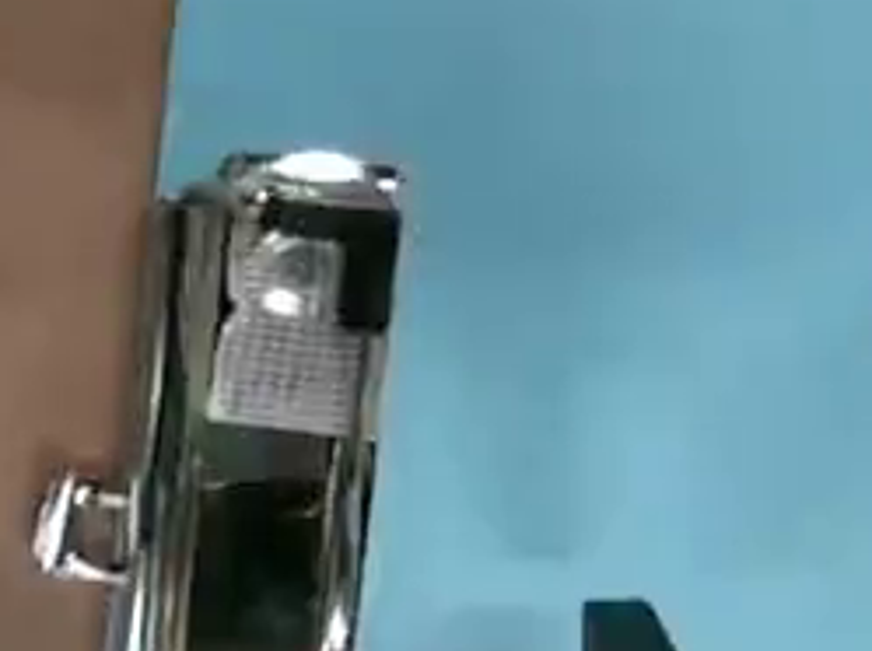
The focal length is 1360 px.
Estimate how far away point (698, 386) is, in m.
0.161
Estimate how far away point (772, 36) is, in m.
0.157
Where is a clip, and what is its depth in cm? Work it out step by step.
Position in the image: (260, 540)
Opposite edges: (36, 531), (363, 569)
Size in pixels = √((363 - 36)² + (569 - 531)²) = 329 px
Actual size ≈ 3.9 cm
Distance from the camera = focal length × actual size / size in pixels = 1360 × 3.9 / 329 = 16.1 cm
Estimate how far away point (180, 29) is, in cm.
15.6
